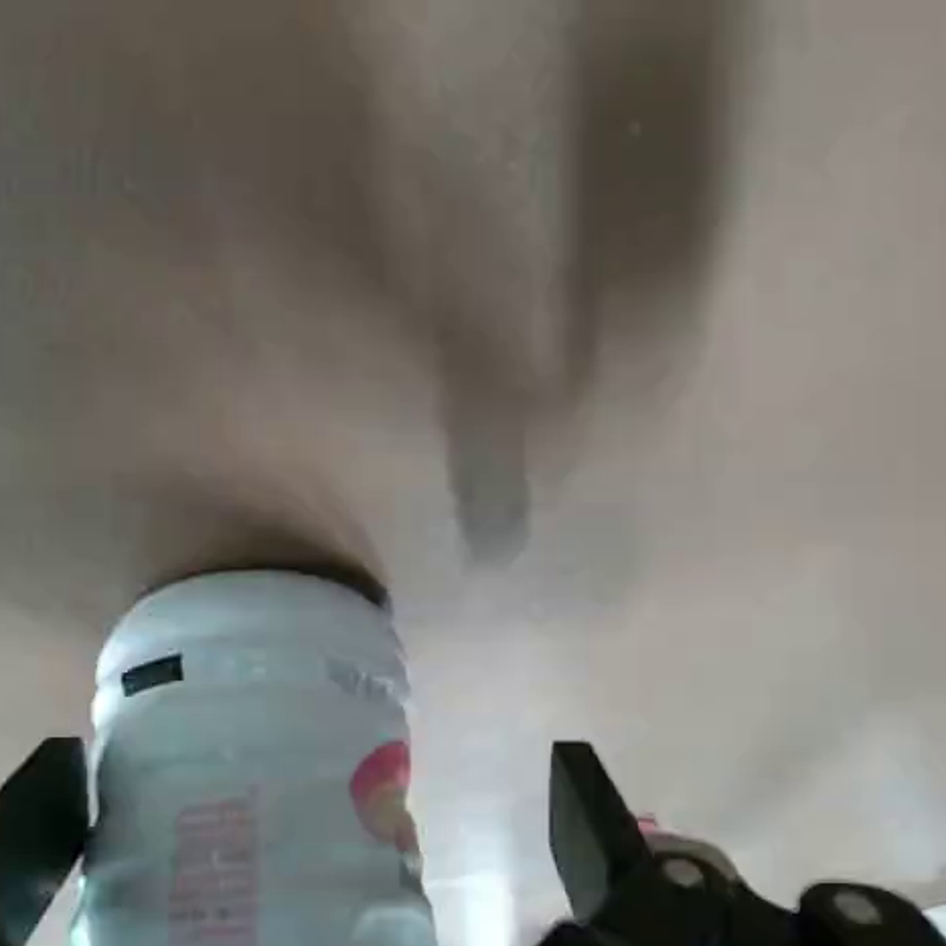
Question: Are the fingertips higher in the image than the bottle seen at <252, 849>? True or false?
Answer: true

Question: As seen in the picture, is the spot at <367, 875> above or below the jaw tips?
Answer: below

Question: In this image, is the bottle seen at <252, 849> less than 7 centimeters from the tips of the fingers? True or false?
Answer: true

